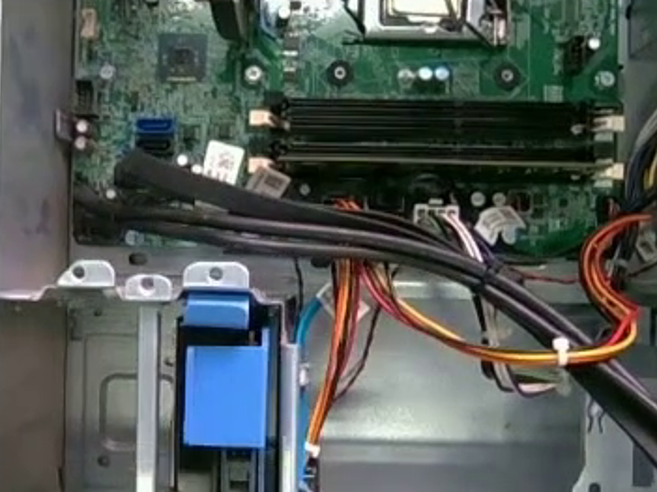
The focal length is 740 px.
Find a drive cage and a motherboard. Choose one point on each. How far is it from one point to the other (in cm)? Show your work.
Drive cage: pixel (102, 442), depth ~ 34.5 cm
Motherboard: pixel (399, 30), depth ~ 32.8 cm
Offset in the image plane ~ 23.1 cm
Depth offset = 34.5 - 32.8 = 1.7 cm
Total distance = sqrt(offset in the image plane**2 + depth offset**2) = sqrt(23.1**2 + 1.7**2) = 23.2 cm
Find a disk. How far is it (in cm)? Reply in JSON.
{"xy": [221, 386], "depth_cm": 19.2}
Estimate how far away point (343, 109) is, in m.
0.32
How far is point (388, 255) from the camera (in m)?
0.27
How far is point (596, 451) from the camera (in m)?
0.29
